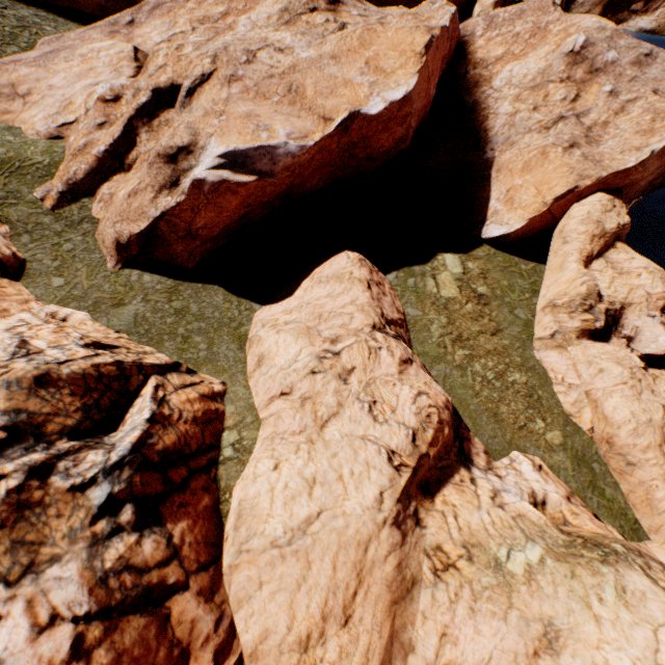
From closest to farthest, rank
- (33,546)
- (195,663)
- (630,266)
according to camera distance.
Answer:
(33,546), (195,663), (630,266)

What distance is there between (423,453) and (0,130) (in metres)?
36.9

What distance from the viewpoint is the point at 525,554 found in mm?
12312

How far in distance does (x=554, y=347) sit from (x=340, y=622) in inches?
756

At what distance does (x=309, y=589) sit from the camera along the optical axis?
11.6m

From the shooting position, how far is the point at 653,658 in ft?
31.5

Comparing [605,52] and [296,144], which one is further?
[605,52]

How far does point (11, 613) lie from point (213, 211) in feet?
59.8

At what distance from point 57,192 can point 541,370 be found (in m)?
34.0

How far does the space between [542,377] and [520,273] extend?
29.6 ft

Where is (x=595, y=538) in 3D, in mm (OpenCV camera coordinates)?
(10298, 8064, 13000)

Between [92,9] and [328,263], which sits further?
[92,9]

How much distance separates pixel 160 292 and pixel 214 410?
357 inches

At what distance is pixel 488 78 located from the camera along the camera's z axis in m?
34.7

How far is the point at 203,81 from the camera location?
24.8 meters

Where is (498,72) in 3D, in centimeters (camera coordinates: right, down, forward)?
(1709, -2684, 3428)

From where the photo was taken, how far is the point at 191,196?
735 inches

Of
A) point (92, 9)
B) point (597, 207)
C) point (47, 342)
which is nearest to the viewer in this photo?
point (47, 342)

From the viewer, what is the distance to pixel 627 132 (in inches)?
1027

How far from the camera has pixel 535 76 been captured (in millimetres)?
31781

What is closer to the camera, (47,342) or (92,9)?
(47,342)

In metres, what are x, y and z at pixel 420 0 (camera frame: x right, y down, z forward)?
(10.98, -41.50, 41.56)

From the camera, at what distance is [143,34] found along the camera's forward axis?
113ft
